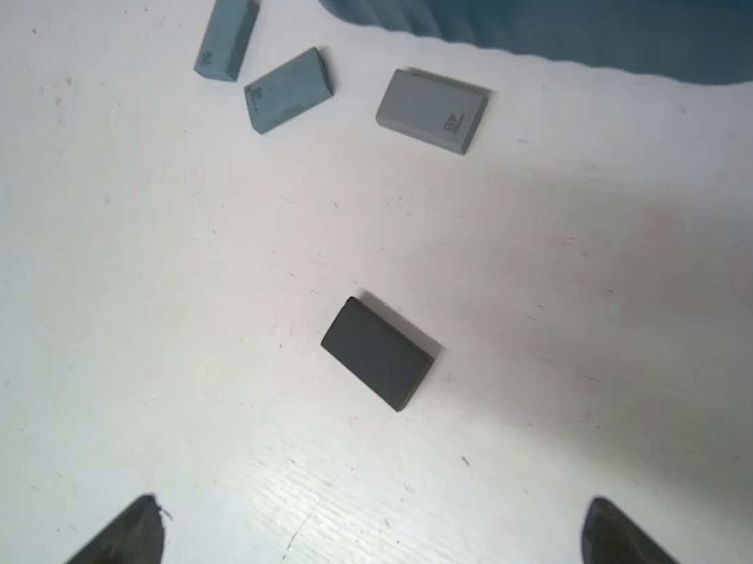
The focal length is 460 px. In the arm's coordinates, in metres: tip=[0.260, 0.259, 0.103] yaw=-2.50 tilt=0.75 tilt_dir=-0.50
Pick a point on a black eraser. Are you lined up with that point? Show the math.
Black eraser: pixel (376, 353)
Going straight down, the gripper lands at: (454, 449)
Error right in the picture: about -0.030 m
Error up in the picture: about 0.035 m
Picture right, in the arm's axes = (cos(yaw), sin(yaw)) = (cos(-2.50), sin(-2.50)) = (-0.801, -0.598)
Picture up, in the arm's axes = (-sin(yaw), cos(yaw)) = (0.598, -0.801)
Move = error right * picture right + error up * picture up = -0.030 * (-0.801, -0.598) + 0.035 * (0.598, -0.801) = (0.045, -0.010) m
New position = tip + move = (0.260, 0.259) + (0.045, -0.010) = (0.305, 0.249) m
Distance to move = sqrt(0.045^2 + (-0.010)^2) = 0.046 m
Lined up (within 0.02 m)? 0.046 >= 0.02, so no
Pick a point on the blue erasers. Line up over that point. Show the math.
Blue erasers: pixel (289, 88)
Going straight down, the gripper lands at: (454, 449)
Error right in the picture: about -0.074 m
Error up in the picture: about 0.158 m
Picture right, in the arm's axes = (cos(yaw), sin(yaw)) = (cos(-2.50), sin(-2.50)) = (-0.801, -0.598)
Picture up, in the arm's axes = (-sin(yaw), cos(yaw)) = (0.598, -0.801)
Move = error right * picture right + error up * picture up = -0.074 * (-0.801, -0.598) + 0.158 * (0.598, -0.801) = (0.154, -0.082) m
New position = tip + move = (0.260, 0.259) + (0.154, -0.082) = (0.414, 0.177) m
Distance to move = sqrt(0.154^2 + (-0.082)^2) = 0.174 m
Lined up to begin with (within 0.02 m)? 0.174 >= 0.02, so no
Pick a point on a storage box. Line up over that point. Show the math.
Storage box: pixel (555, 20)
Going straight down, the gripper lands at: (454, 449)
Error right in the picture: about 0.048 m
Error up in the picture: about 0.139 m
Picture right, in the arm's axes = (cos(yaw), sin(yaw)) = (cos(-2.50), sin(-2.50)) = (-0.801, -0.598)
Picture up, in the arm's axes = (-sin(yaw), cos(yaw)) = (0.598, -0.801)
Move = error right * picture right + error up * picture up = 0.048 * (-0.801, -0.598) + 0.139 * (0.598, -0.801) = (0.045, -0.140) m
New position = tip + move = (0.260, 0.259) + (0.045, -0.140) = (0.305, 0.119) m
Distance to move = sqrt(0.045^2 + (-0.140)^2) = 0.147 m
Lined up to begin with (within 0.02 m)? 0.147 >= 0.02, so no
